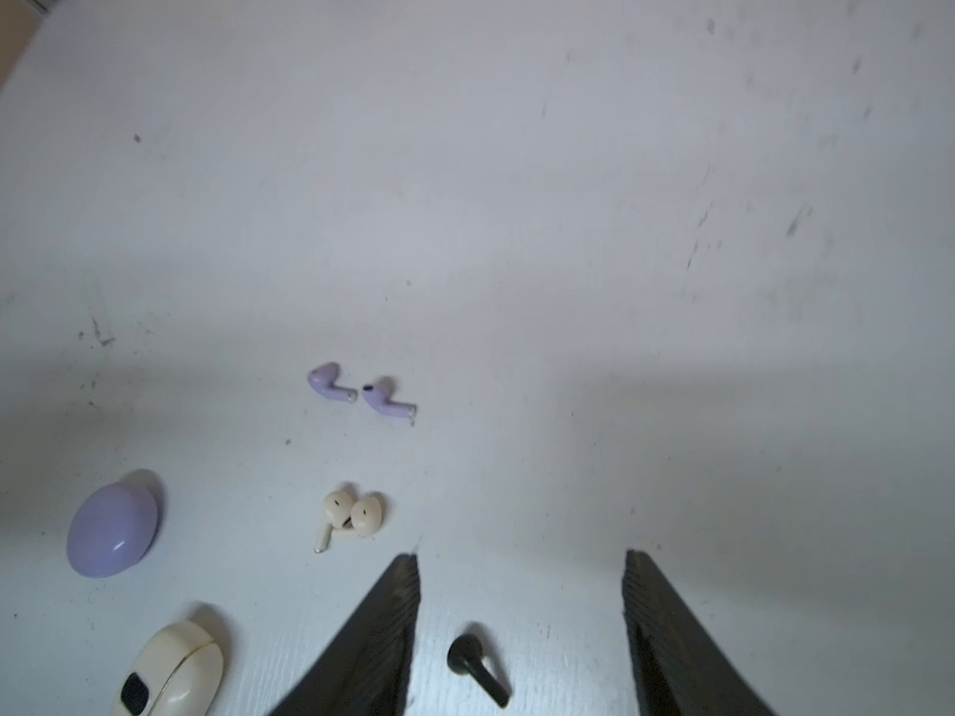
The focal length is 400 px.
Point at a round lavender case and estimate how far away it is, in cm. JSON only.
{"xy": [114, 520], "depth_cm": 23.3}
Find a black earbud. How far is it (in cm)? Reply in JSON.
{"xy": [464, 657], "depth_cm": 18.2}
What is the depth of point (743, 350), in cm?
20.7
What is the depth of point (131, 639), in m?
0.23
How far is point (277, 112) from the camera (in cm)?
35.3
